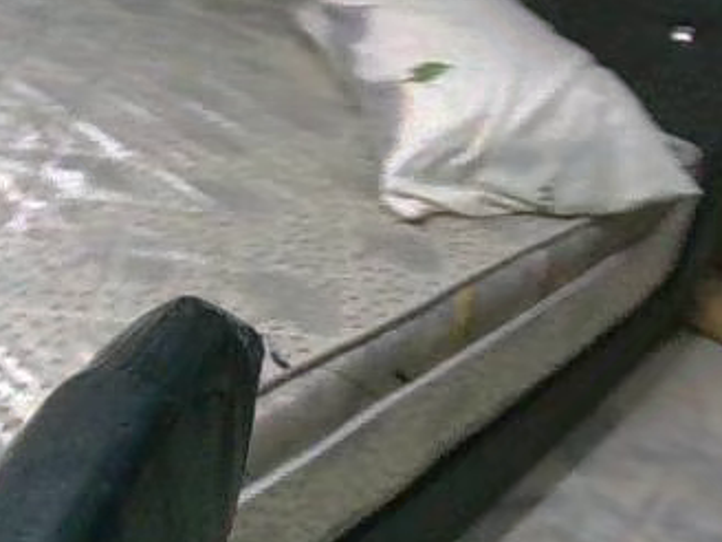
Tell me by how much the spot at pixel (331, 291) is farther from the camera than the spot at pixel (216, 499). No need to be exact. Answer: Approx. 733 mm.
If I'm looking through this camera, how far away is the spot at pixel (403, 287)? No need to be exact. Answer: Approx. 850 mm.
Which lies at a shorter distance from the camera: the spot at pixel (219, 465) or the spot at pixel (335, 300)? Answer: The spot at pixel (219, 465).
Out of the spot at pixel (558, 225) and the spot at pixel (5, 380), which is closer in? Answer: The spot at pixel (5, 380).
